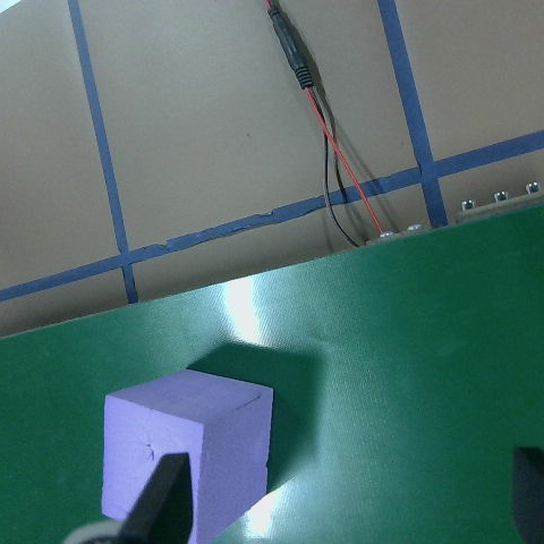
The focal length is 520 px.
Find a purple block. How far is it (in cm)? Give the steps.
Position in the image: (214, 418)
Endpoints: (105, 450), (265, 462)
Span in the image = √((265 - 105)² + (462 - 450)²) = 160 px
Real span ≈ 8.0 cm
Depth = focal length · real span / span in the image = 520 · 8.0 / 160 = 26.0 cm
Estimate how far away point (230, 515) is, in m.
0.25
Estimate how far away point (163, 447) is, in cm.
24.1
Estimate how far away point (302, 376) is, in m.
0.27
